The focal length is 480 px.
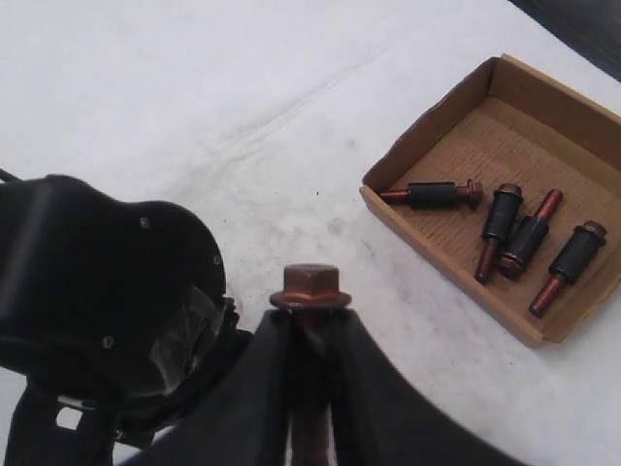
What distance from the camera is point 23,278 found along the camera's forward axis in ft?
0.434

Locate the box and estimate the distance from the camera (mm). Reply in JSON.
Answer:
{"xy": [438, 107], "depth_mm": 358}

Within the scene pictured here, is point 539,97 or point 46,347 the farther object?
point 539,97

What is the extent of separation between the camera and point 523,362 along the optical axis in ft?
1.018

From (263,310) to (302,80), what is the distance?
0.211 meters

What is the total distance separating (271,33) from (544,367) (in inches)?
14.49

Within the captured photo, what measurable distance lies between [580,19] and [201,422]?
17.84 inches

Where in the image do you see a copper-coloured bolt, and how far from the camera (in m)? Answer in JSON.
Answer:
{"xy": [310, 285], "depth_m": 0.111}

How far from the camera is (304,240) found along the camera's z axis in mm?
375

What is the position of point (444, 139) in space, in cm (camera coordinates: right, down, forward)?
(10.7, -5.8, 38.3)

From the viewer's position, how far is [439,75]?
0.408 m

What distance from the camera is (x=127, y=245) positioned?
15.9 centimetres

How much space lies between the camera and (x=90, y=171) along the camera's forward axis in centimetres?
44.4

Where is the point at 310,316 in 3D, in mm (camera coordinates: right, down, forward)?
(0, 24, 110)

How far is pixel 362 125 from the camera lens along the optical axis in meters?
0.404

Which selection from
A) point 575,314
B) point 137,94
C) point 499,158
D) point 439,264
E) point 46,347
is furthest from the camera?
point 137,94

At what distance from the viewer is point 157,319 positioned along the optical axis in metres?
0.175

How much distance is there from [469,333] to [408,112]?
0.606 feet

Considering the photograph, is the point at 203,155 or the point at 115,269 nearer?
the point at 115,269
